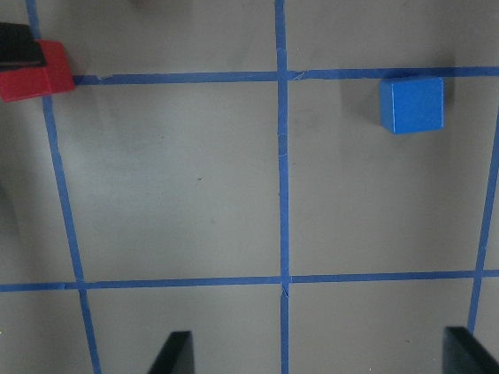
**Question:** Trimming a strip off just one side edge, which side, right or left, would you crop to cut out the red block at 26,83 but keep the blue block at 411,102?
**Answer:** Left.

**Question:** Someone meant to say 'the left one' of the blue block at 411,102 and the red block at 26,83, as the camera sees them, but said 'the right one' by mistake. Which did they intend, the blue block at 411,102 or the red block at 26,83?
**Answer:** The red block.

